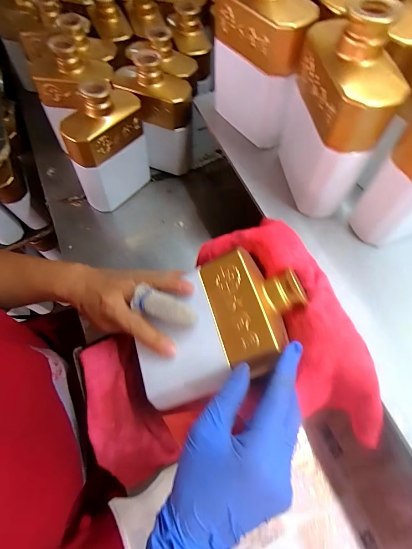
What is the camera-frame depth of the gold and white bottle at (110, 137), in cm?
44.7
